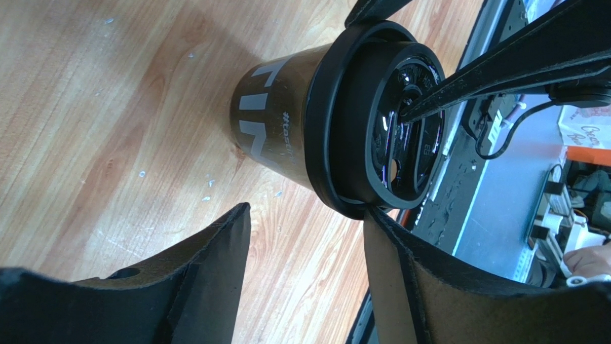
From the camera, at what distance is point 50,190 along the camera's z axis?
15.0 centimetres

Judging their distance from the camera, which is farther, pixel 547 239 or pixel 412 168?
pixel 547 239

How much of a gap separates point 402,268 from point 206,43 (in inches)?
6.30

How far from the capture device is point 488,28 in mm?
401

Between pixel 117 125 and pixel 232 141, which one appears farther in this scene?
pixel 232 141

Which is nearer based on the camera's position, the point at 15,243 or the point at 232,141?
the point at 15,243

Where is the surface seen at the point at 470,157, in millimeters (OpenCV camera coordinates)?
(217, -19, 430)

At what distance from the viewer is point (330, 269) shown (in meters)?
0.292

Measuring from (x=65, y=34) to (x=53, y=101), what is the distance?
0.097ft

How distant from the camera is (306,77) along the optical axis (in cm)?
13.2

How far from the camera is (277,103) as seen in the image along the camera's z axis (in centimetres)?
14.6

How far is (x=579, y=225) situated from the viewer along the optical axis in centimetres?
88.8

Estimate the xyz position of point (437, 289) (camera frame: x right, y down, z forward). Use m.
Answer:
(0.026, 0.023, 0.064)

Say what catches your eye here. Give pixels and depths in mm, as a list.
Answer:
- black paper cup (271,123): 150 mm

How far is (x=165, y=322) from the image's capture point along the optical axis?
0.201 ft

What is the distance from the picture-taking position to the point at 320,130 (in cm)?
11.8

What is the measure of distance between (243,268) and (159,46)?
120mm

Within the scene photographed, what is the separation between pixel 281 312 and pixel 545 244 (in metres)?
0.744
